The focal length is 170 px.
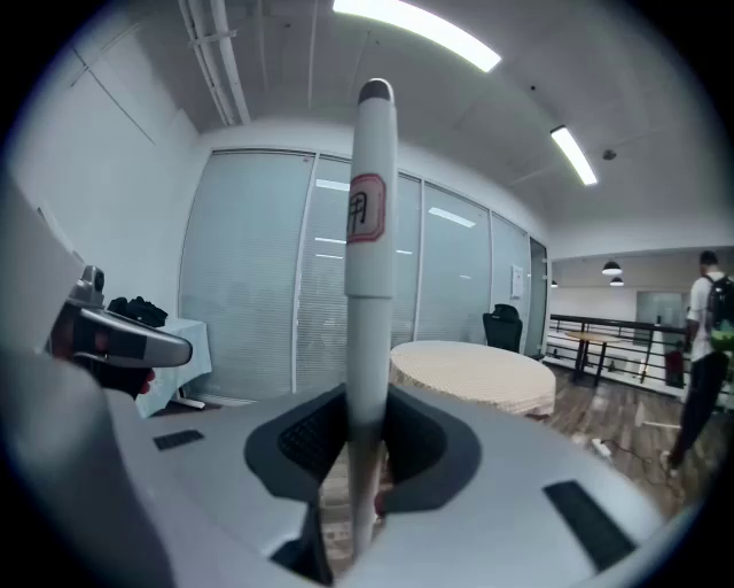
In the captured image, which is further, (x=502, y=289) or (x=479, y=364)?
(x=502, y=289)

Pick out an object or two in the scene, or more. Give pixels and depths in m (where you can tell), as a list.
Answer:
- person (705, 346)
- white broom handle (369, 230): 0.071 m

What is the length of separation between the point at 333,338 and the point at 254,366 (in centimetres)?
72.8

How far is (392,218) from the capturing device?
7.4 centimetres

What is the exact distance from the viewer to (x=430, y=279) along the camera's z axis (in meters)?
1.64

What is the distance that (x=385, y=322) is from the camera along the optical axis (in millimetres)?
75

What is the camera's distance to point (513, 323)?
51.81 inches

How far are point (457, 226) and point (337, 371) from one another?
1.94 meters

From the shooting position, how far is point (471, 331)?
1828 millimetres

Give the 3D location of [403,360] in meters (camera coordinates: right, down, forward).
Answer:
(0.201, 0.350, 0.940)

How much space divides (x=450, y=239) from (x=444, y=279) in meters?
0.45

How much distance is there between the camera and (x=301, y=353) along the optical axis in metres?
1.36

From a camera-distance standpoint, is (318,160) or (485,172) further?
(485,172)

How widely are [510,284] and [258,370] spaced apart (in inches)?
123.77

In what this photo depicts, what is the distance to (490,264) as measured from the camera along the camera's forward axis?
189.6cm

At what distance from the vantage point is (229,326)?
1.19 metres

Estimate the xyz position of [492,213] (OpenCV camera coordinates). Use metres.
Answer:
(1.685, -1.148, 1.911)

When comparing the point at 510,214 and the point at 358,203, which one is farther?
the point at 510,214
